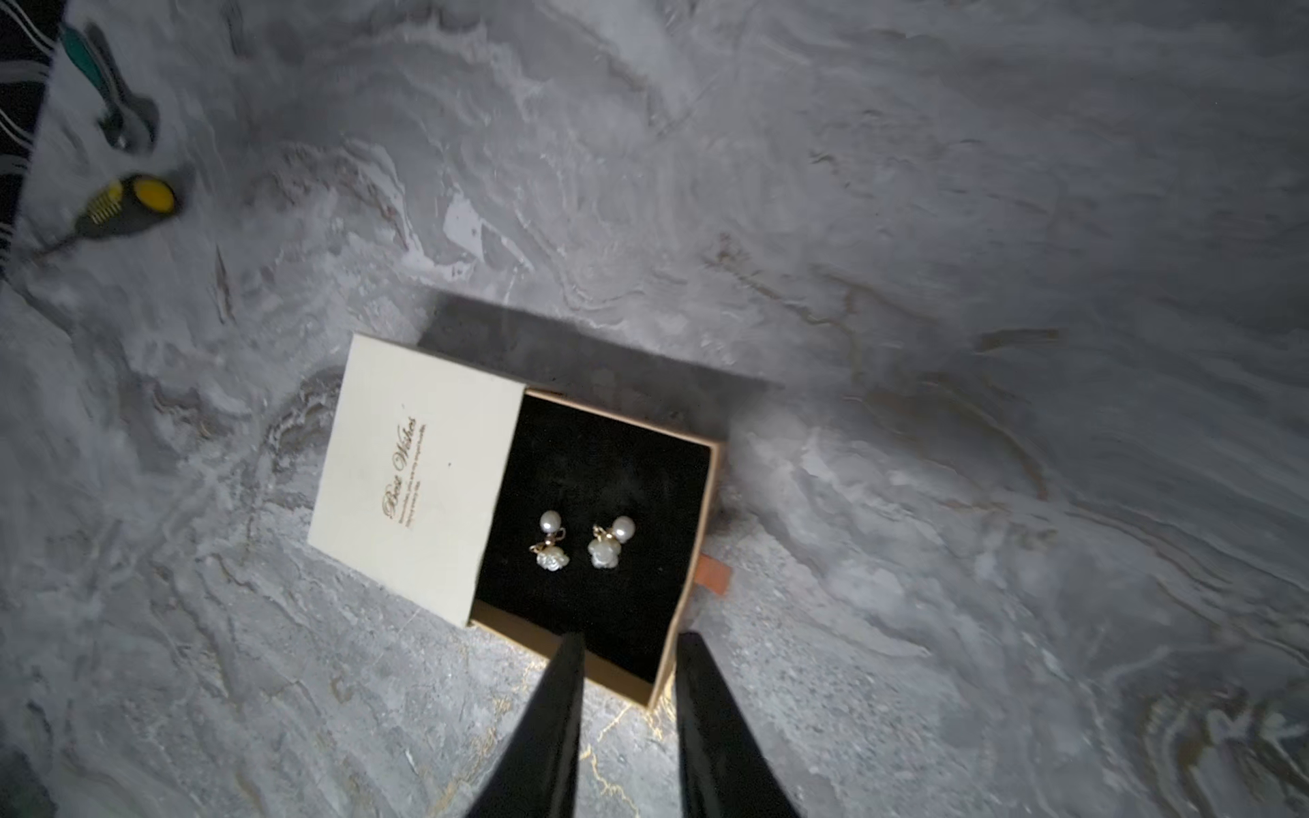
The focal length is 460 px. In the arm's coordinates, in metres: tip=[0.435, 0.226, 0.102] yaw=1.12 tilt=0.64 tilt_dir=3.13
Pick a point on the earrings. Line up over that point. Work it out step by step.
Earrings: at (605, 548)
Spot straight below the gripper: (695, 578)
Error right in the picture ≈ -0.033 m
Error up in the picture ≈ 0.008 m
Picture right, in the arm's axes = (cos(yaw), sin(yaw)) = (cos(1.12), sin(1.12)) = (0.436, 0.900)
Picture up, in the arm's axes = (-sin(yaw), cos(yaw)) = (-0.900, 0.436)
Move = error right · picture right + error up · picture up = -0.033 · (0.436, 0.900) + 0.008 · (-0.900, 0.436) = (-0.022, -0.026) m
Goal = tip + move = (0.435, 0.226) + (-0.022, -0.026) = (0.413, 0.200) m
Length of the move = √((-0.022)² + (-0.026)²) = 0.034 m
Lined up before the move (within 0.02 m)? 0.034 ≥ 0.02, so no
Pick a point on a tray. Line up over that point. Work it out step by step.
Tray: at (697, 509)
Spot straight below the gripper: (695, 578)
Error right in the picture ≈ 0.001 m
Error up in the picture ≈ 0.021 m
Picture right, in the arm's axes = (cos(yaw), sin(yaw)) = (cos(1.12), sin(1.12)) = (0.436, 0.900)
Picture up, in the arm's axes = (-sin(yaw), cos(yaw)) = (-0.900, 0.436)
Move = error right · picture right + error up · picture up = 0.001 · (0.436, 0.900) + 0.021 · (-0.900, 0.436) = (-0.018, 0.010) m
Goal = tip + move = (0.435, 0.226) + (-0.018, 0.010) = (0.417, 0.236) m
Length of the move = √((-0.018)² + 0.010²) = 0.021 m
Lined up before the move (within 0.02 m)? 0.021 ≥ 0.02, so no
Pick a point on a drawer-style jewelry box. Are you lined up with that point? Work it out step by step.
Drawer-style jewelry box: at (422, 461)
Spot straight below the gripper: (695, 578)
Error right in the picture ≈ -0.107 m
Error up in the picture ≈ 0.037 m
Picture right, in the arm's axes = (cos(yaw), sin(yaw)) = (cos(1.12), sin(1.12)) = (0.436, 0.900)
Picture up, in the arm's axes = (-sin(yaw), cos(yaw)) = (-0.900, 0.436)
Move = error right · picture right + error up · picture up = -0.107 · (0.436, 0.900) + 0.037 · (-0.900, 0.436) = (-0.080, -0.080) m
Goal = tip + move = (0.435, 0.226) + (-0.080, -0.080) = (0.355, 0.146) m
Length of the move = √((-0.080)² + (-0.080)²) = 0.113 m
Lined up (within 0.02 m)? 0.113 ≥ 0.02, so no
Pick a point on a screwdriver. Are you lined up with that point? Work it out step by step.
Screwdriver: at (131, 206)
Spot straight below the gripper: (695, 578)
Error right in the picture ≈ -0.352 m
Error up in the picture ≈ 0.182 m
Picture right, in the arm's axes = (cos(yaw), sin(yaw)) = (cos(1.12), sin(1.12)) = (0.436, 0.900)
Picture up, in the arm's axes = (-sin(yaw), cos(yaw)) = (-0.900, 0.436)
Move = error right · picture right + error up · picture up = -0.352 · (0.436, 0.900) + 0.182 · (-0.900, 0.436) = (-0.317, -0.237) m
Goal = tip + move = (0.435, 0.226) + (-0.317, -0.237) = (0.118, -0.011) m
Length of the move = √((-0.317)² + (-0.237)²) = 0.396 m
Lined up (within 0.02 m)? 0.396 ≥ 0.02, so no
